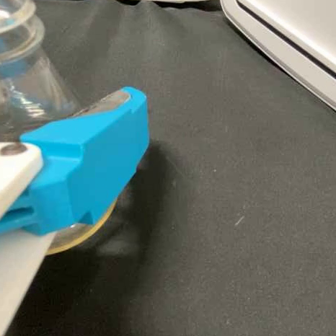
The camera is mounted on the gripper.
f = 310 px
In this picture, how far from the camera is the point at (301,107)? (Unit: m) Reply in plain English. The depth of the point at (301,107) is 0.266 meters.
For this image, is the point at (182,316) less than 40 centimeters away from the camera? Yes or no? yes
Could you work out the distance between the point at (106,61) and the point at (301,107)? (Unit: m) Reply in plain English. The Euclidean distance from the point at (106,61) to the point at (301,107) measures 0.175 meters.
